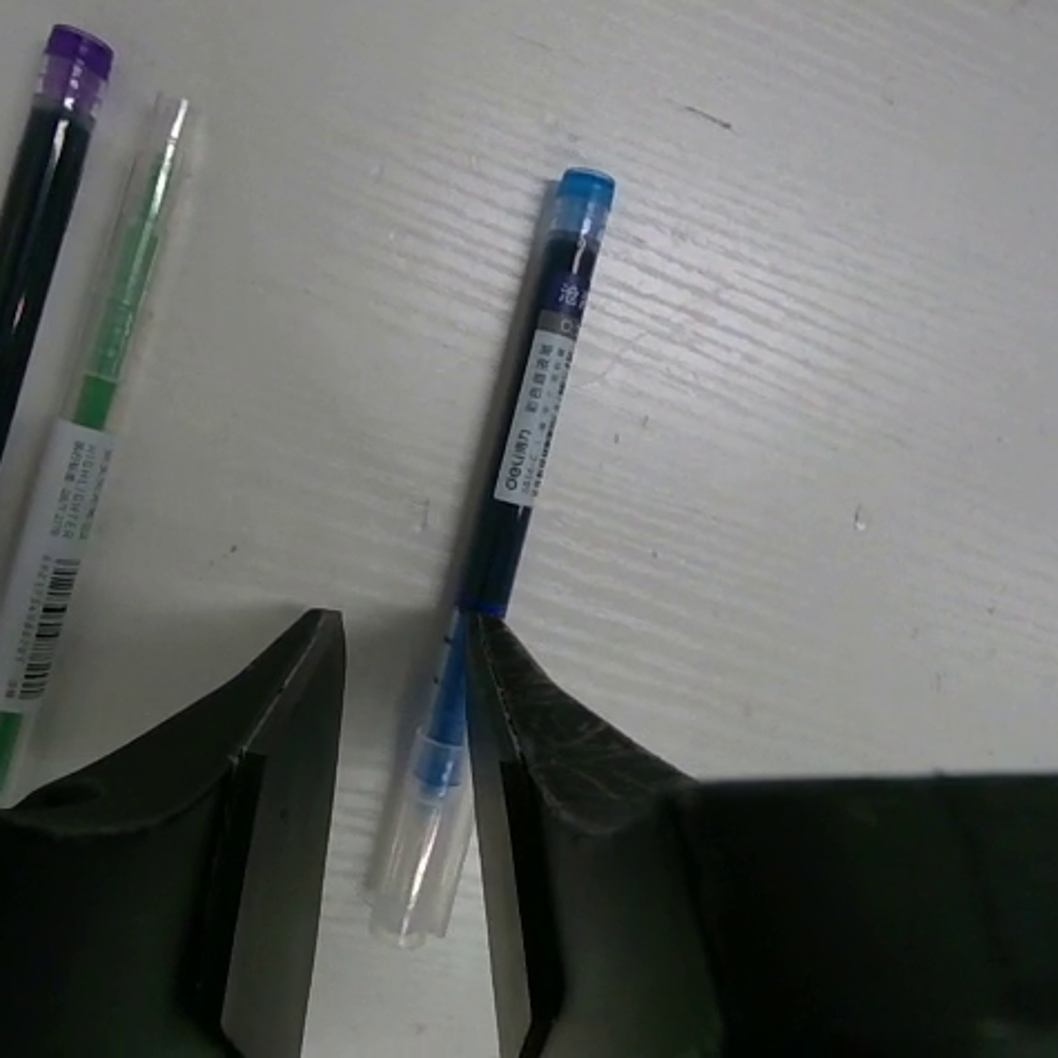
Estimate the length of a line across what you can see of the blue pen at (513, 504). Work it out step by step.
Physical span ≈ 14.7 cm
Endpoints: (397, 945), (600, 174)
Span in the image = sqrt((600 - 397)^2 + (945 - 174)^2) = 797 px
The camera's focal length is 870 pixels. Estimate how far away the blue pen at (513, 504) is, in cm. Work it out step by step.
Depth = focal length * physical span / span in the image = 870 * 14.7 / 797 = 16.0 cm
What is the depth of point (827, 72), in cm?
15.8
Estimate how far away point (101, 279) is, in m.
0.14
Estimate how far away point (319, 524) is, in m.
0.15
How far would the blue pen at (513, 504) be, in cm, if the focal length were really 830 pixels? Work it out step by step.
Depth = focal length * physical span / span in the image = 830 * 14.7 / 797 = 15.3 cm
